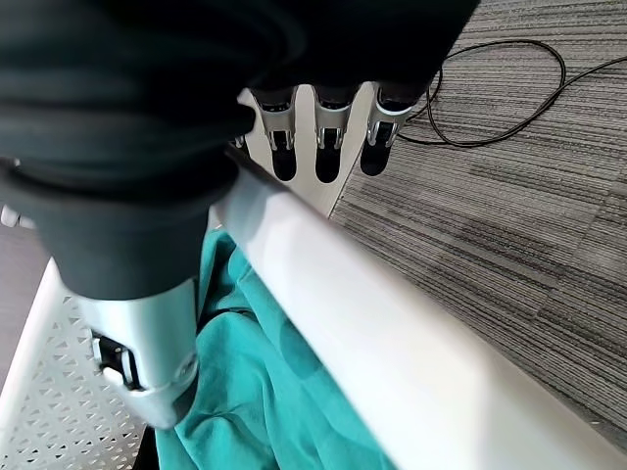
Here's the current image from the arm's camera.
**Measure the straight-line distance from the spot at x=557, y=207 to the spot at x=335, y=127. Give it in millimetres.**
512

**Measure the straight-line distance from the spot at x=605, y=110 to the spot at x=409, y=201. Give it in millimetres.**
328

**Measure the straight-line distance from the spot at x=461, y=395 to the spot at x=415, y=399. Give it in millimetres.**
8

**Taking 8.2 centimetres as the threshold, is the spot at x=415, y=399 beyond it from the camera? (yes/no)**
No.

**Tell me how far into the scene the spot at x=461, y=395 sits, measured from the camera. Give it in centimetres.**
5.1

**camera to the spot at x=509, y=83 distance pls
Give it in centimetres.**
57.8

